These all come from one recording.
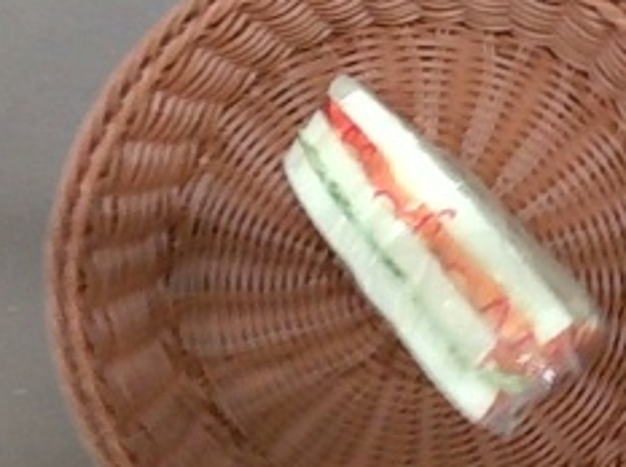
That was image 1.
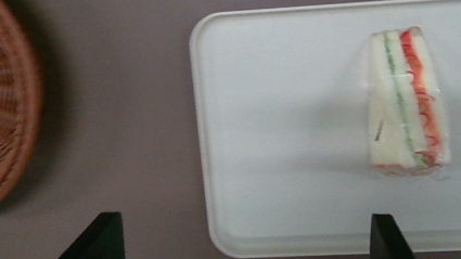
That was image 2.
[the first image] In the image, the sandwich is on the right.
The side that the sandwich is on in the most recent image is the right.
